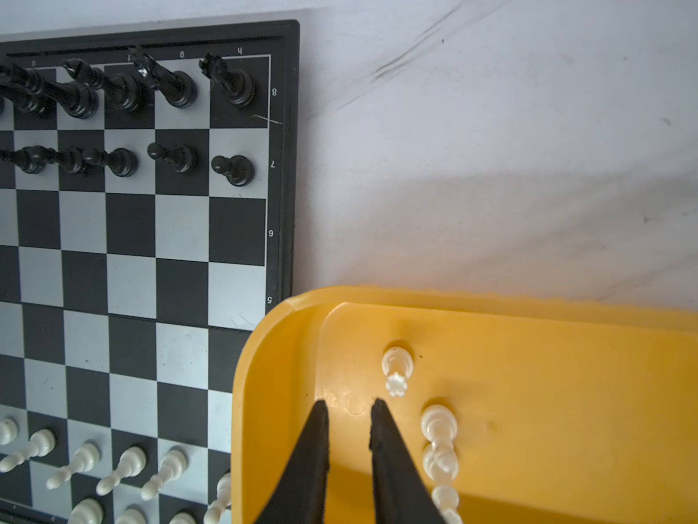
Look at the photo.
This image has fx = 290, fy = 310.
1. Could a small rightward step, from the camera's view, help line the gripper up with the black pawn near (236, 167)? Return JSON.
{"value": "no"}
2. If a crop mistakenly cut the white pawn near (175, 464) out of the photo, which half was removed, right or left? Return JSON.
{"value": "left"}
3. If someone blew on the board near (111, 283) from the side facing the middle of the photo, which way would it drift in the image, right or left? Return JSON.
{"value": "left"}
